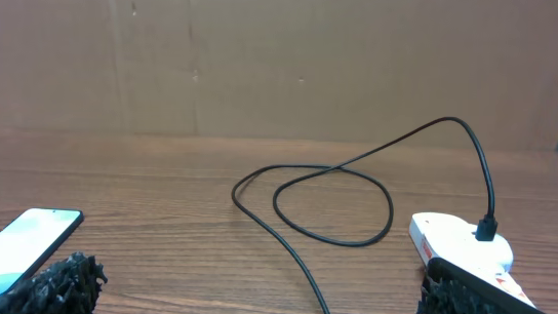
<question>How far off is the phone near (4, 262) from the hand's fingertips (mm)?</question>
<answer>362</answer>
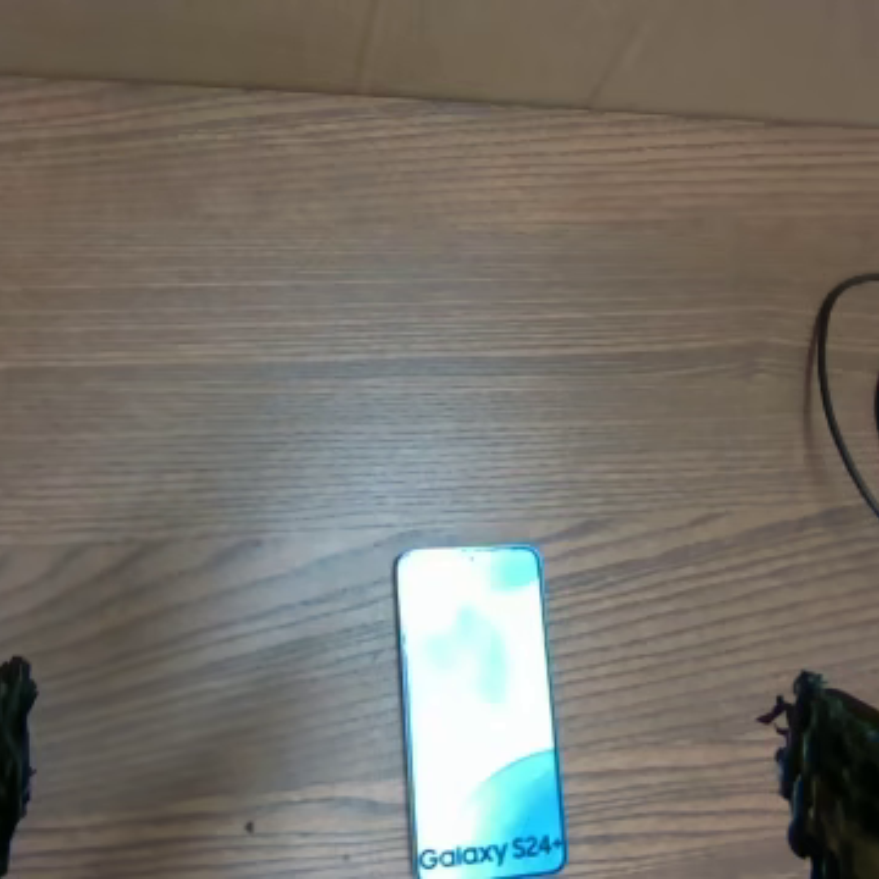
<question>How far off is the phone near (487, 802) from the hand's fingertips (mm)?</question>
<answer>317</answer>
